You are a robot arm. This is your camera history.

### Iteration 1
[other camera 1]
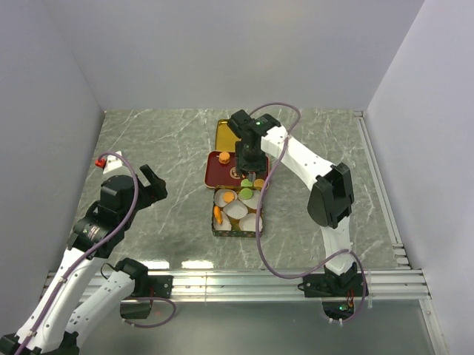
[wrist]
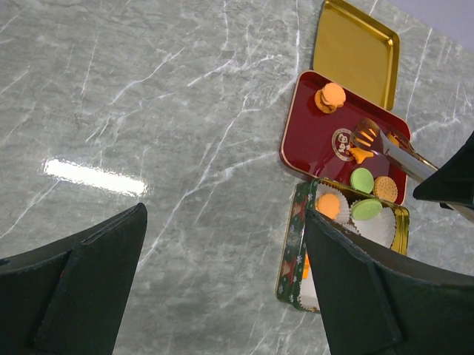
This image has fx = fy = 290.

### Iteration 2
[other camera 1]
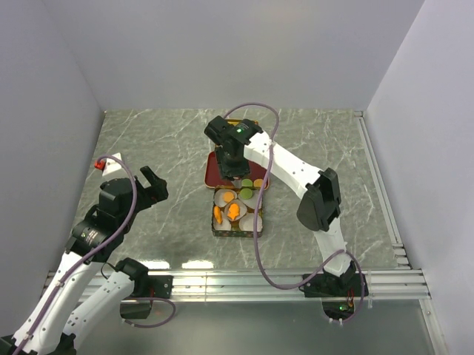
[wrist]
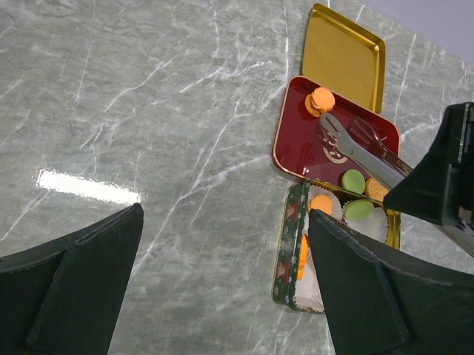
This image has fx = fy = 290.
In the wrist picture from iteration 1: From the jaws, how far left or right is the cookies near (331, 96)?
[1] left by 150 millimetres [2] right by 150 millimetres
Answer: 2
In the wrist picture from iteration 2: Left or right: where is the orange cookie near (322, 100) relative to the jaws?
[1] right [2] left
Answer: 1

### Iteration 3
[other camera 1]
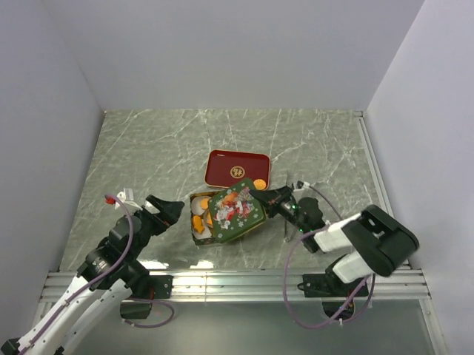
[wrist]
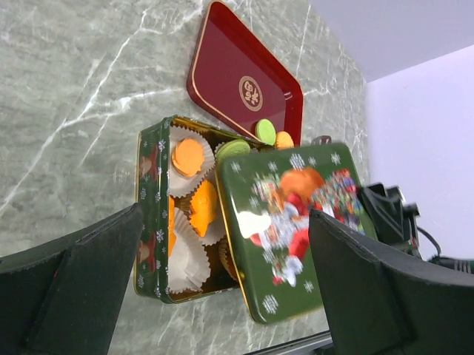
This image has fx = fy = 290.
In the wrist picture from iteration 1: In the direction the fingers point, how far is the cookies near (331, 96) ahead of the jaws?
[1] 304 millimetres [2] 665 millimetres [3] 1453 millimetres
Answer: 1
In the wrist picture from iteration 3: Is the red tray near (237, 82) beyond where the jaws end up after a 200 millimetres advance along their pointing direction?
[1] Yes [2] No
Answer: 1
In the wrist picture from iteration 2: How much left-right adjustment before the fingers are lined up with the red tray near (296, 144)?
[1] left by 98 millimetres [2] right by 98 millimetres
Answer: 2
